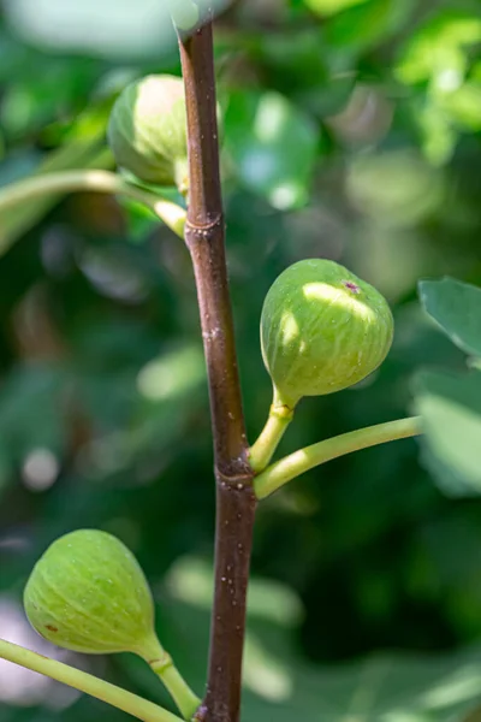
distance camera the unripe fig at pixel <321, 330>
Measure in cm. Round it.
35 centimetres.
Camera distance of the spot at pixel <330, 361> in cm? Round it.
36 centimetres.
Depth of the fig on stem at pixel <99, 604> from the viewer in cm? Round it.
38 centimetres.
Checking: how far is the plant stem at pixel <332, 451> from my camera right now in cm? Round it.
36 centimetres.
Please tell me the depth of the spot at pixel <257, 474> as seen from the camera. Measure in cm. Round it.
37 centimetres.
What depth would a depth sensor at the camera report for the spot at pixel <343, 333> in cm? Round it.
35 centimetres.
